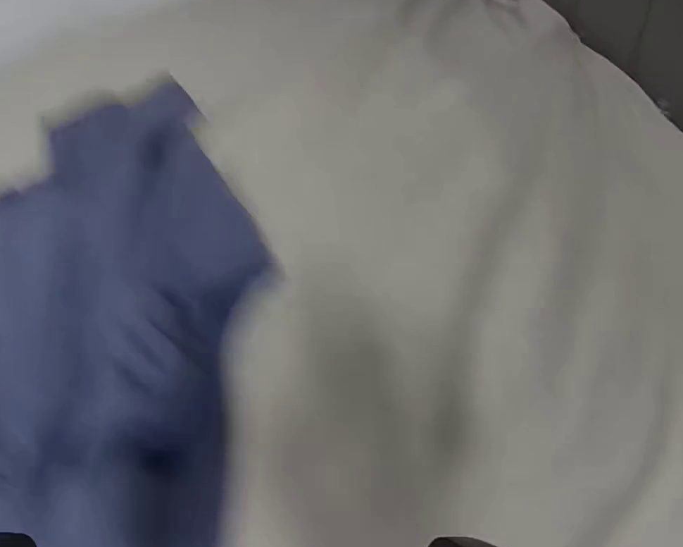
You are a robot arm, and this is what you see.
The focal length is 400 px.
**Pixel 65,299 — depth? I need it in cm. Number only.**
25.3

**Pixel 284,206 is how far from the camera? I need it in cm. Number only.**
30.6

**Give me the range from the camera to pixel 282,70. I need it in cm. Number only.**
44.5

**Compute the depth of pixel 103,198 in camera coordinates. I need it in cm. Number only.**
31.6

